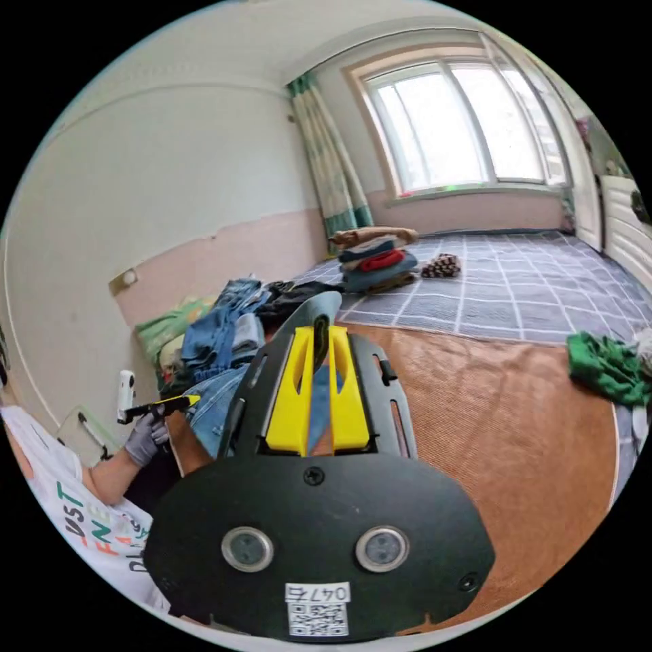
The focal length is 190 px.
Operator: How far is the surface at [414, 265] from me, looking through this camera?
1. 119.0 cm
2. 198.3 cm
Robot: 1
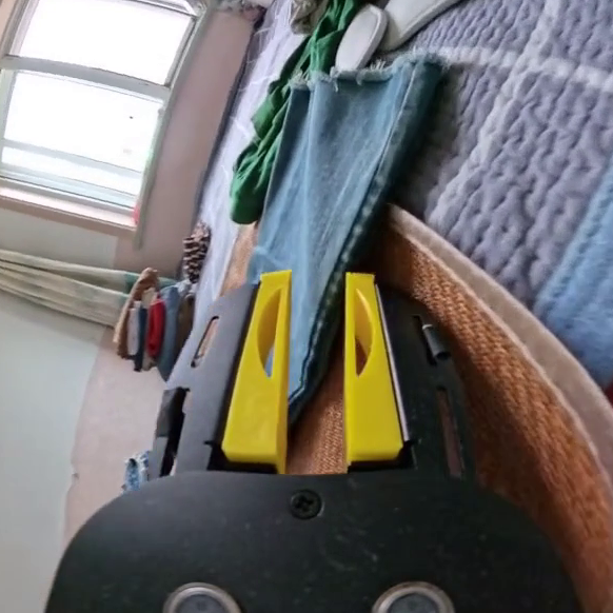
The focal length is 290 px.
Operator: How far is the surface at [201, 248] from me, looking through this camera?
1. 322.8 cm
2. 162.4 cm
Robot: 2
